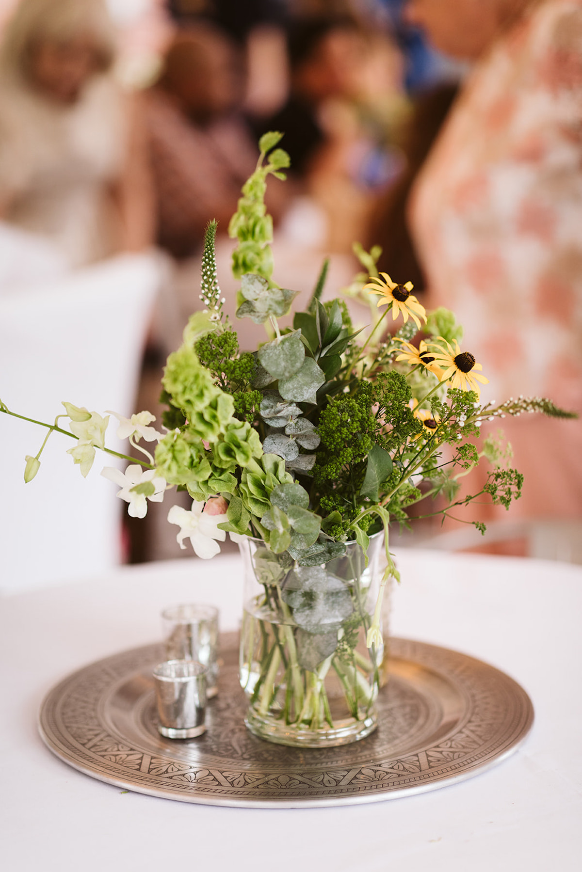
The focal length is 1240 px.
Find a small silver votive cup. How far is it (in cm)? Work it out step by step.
Position in the image: (193, 637)
Opposite edges: (180, 605), (216, 694)
Size in pixels = √((216 - 180)² + (694 - 605)²) = 96 px
Real size ≈ 7.7 cm
Depth = focal length · real size / size in pixels = 1240 · 7.7 / 96 = 99.5 cm
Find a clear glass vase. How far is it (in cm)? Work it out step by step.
Position in the image: (310, 646)
Opposite edges: (310, 568), (310, 746)
Size in pixels = 746 - 568 = 178 px
Real size ≈ 12.3 cm
Depth = focal length · real size / size in pixels = 1240 · 12.3 / 178 = 85.7 cm
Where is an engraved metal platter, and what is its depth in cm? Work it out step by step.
Position in the image: (263, 773)
Opposite edges: (43, 738), (528, 728)
Size in pixels = √((528 - 43)² + (738 - 728)²) = 485 px
Real size ≈ 34.1 cm
Depth = focal length · real size / size in pixels = 1240 · 34.1 / 485 = 87.2 cm
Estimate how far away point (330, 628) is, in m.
0.838
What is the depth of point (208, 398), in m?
0.736
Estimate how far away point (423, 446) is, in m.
0.825
